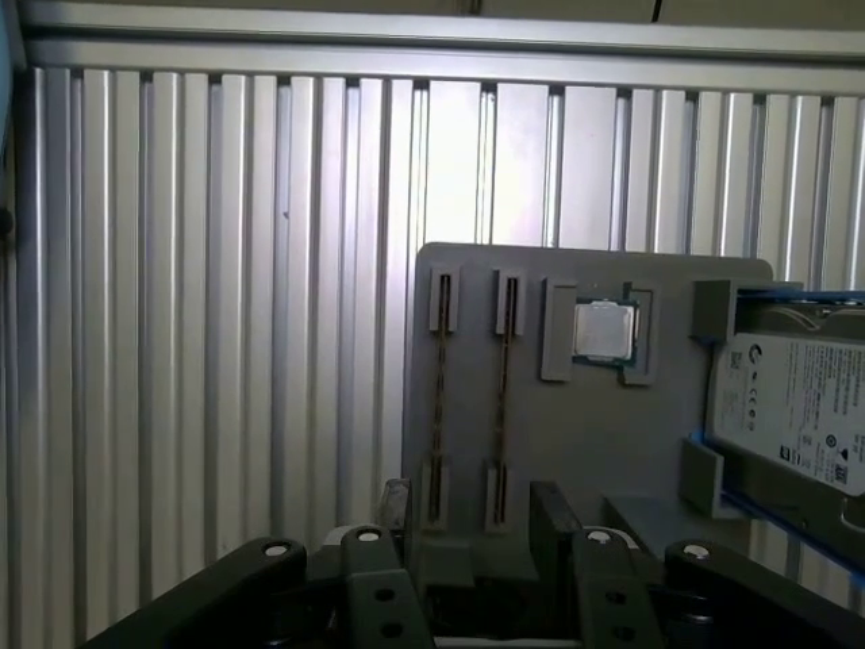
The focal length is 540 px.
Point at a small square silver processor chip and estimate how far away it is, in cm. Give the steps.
Position in the image: (604, 323)
Endpoints: (602, 361), (606, 301)
Apparent size = √((606 − 602)² + (361 − 301)²) = 60 px
Physical size ≈ 3.4 cm
Distance from the camera = focal length × physical size / apparent size = 540 × 3.4 / 60 = 30.6 cm
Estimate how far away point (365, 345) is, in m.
0.31
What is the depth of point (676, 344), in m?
0.31
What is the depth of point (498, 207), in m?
0.31
